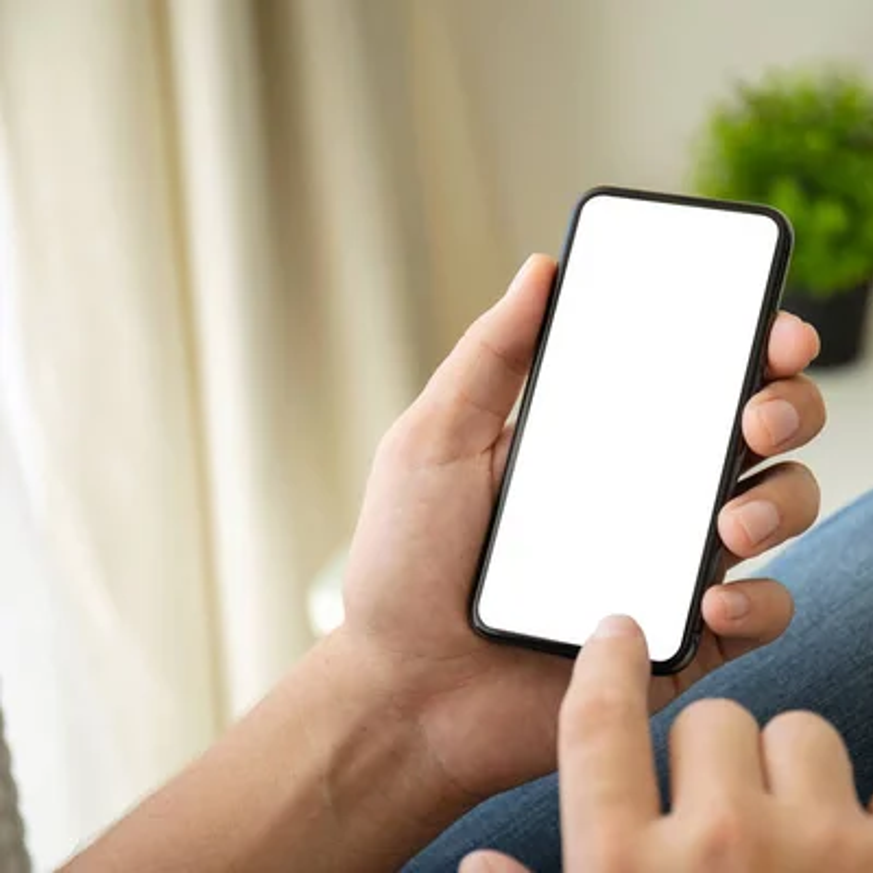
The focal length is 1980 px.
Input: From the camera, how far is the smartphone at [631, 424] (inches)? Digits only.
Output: 25.8
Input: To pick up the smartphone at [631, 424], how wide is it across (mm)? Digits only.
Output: 74
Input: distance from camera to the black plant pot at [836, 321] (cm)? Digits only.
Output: 99.3
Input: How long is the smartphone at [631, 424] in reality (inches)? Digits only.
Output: 6.1
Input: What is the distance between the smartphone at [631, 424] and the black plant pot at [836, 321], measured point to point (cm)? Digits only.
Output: 35.6
